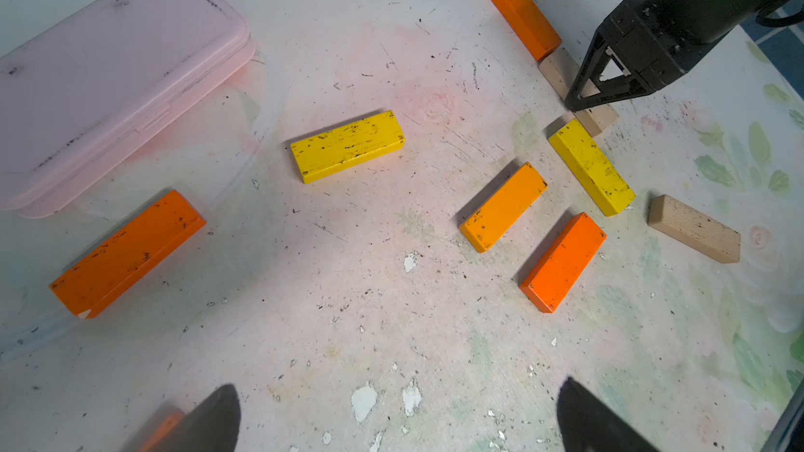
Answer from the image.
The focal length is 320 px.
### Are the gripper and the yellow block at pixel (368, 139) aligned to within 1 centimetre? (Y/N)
N

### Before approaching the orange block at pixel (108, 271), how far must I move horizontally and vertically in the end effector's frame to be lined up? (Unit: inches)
The sideways and vertical offset from the gripper's axis to the orange block at pixel (108, 271) is 7.4 inches to the left and 1.7 inches down.

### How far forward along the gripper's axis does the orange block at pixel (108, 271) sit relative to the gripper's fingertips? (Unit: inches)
Approx. 4.2 inches.

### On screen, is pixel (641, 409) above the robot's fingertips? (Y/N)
N.

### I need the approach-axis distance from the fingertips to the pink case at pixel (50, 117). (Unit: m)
Around 0.148 metres to go.

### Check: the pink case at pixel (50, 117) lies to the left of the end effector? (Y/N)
Y

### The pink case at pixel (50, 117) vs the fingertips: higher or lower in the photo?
The pink case at pixel (50, 117) is higher in the photo.

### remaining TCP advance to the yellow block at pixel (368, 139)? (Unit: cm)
The yellow block at pixel (368, 139) is 19.4 centimetres ahead.

